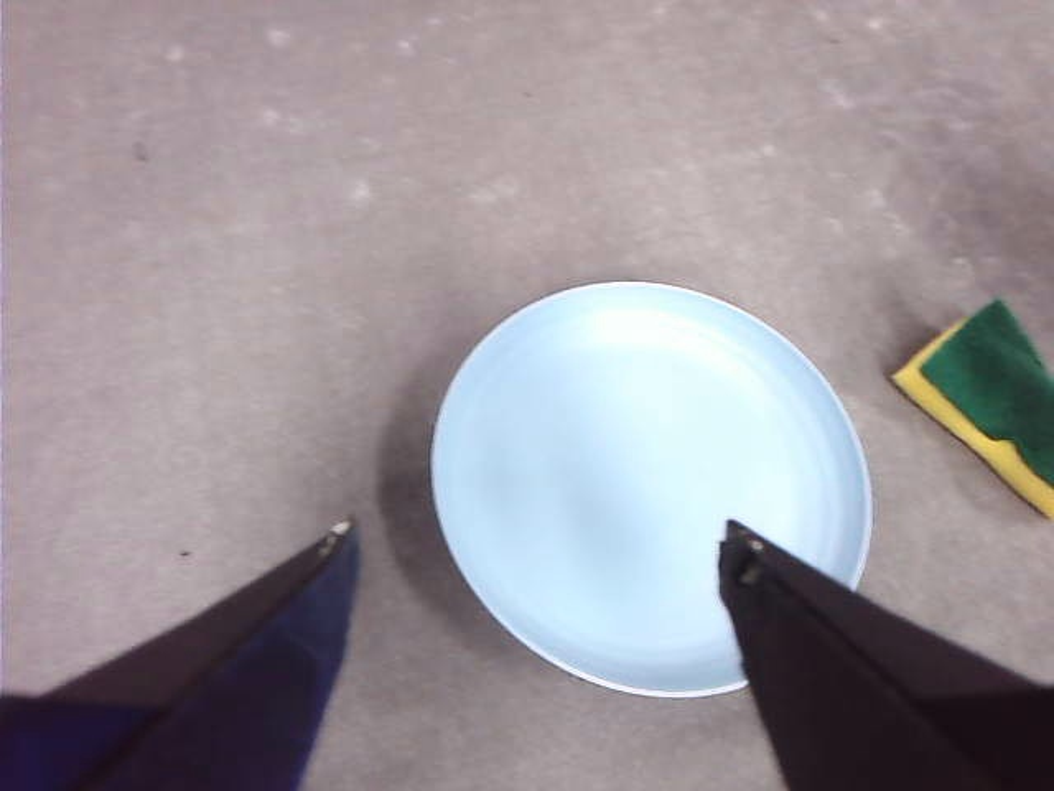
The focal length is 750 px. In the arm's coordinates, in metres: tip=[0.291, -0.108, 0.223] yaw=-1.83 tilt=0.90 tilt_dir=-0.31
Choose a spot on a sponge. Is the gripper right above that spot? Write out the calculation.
Sponge: pixel (988, 397)
Spot straight below the gripper: (511, 723)
Offset right in the picture ≈ 0.237 m
Offset up in the picture ≈ 0.146 m
Picture right, in the arm's axes = (cos(yaw), sin(yaw)) = (cos(-1.83), sin(-1.83)) = (-0.256, -0.967)
Picture up, in the arm's axes = (-sin(yaw), cos(yaw)) = (0.967, -0.256)
Move = offset right × picture right + offset up × picture up = 0.237 × (-0.256, -0.967) + 0.146 × (0.967, -0.256) = (0.081, -0.267) m
New position = tip + move = (0.291, -0.108) + (0.081, -0.267) = (0.372, -0.375) m
Distance to move = √(0.081² + (-0.267)²) = 0.279 m
Lined up (within 0.02 m)? 0.279 ≥ 0.02, so no
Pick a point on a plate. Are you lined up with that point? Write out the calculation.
Plate: pixel (651, 478)
Spot straight below the gripper: (511, 723)
Offset right in the picture ≈ 0.068 m
Offset up in the picture ≈ 0.109 m
Picture right, in the arm's axes = (cos(yaw), sin(yaw)) = (cos(-1.83), sin(-1.83)) = (-0.256, -0.967)
Picture up, in the arm's axes = (-sin(yaw), cos(yaw)) = (0.967, -0.256)
Move = offset right × picture right + offset up × picture up = 0.068 × (-0.256, -0.967) + 0.109 × (0.967, -0.256) = (0.088, -0.094) m
New position = tip + move = (0.291, -0.108) + (0.088, -0.094) = (0.379, -0.202) m
Distance to move = √(0.088² + (-0.094)²) = 0.129 m
Lined up (within 0.02 m)? 0.129 ≥ 0.02, so no
